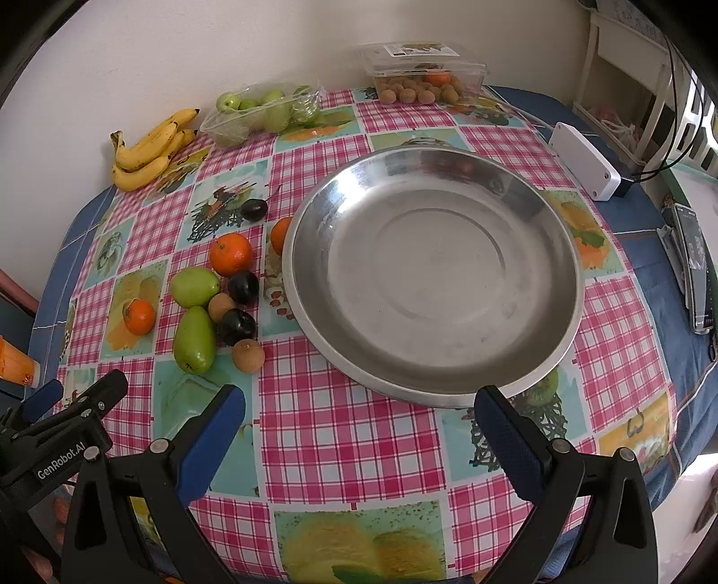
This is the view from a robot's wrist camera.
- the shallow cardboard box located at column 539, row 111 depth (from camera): no shallow cardboard box in view
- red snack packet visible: N
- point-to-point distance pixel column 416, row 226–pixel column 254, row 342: 0.17 metres
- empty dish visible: Y
